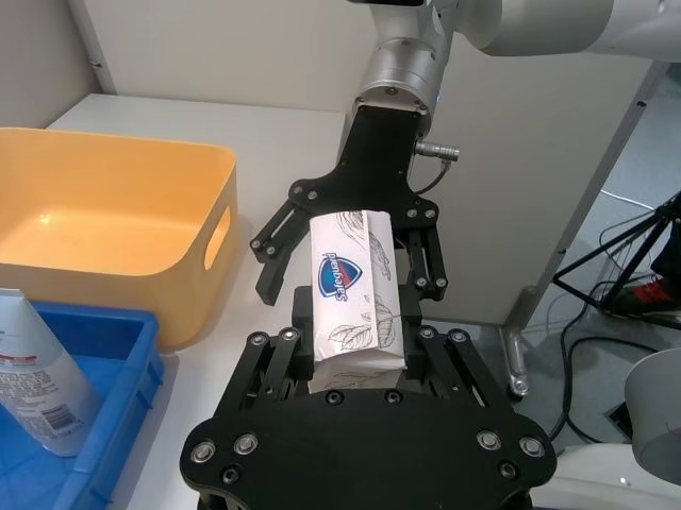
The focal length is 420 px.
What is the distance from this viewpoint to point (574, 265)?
4.626ft

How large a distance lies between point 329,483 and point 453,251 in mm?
1041

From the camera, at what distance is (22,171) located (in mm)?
464

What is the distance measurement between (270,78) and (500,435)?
0.81 metres

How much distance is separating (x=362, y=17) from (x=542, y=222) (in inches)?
24.91

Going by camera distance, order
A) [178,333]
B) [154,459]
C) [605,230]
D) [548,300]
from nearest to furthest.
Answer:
[154,459] → [178,333] → [548,300] → [605,230]

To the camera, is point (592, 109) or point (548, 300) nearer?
point (592, 109)

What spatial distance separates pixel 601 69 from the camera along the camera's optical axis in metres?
0.75

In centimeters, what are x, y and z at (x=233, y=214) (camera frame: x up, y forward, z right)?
(4.6, 46.4, -11.7)

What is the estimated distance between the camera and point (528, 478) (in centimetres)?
9.7

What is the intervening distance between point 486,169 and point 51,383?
0.86 meters

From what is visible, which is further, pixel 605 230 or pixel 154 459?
pixel 605 230

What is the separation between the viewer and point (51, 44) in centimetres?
70.0

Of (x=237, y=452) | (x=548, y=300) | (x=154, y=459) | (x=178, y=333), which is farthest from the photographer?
(x=548, y=300)

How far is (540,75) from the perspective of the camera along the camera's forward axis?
2.522ft

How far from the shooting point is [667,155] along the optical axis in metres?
2.29

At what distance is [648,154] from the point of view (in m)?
2.28

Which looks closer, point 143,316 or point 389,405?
point 389,405

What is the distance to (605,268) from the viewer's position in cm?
163.1

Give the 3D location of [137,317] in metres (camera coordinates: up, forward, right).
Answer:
(-0.051, 0.347, -0.168)

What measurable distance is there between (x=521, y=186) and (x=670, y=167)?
6.100 ft

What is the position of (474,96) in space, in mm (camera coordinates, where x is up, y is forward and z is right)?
(309, 805, 260)
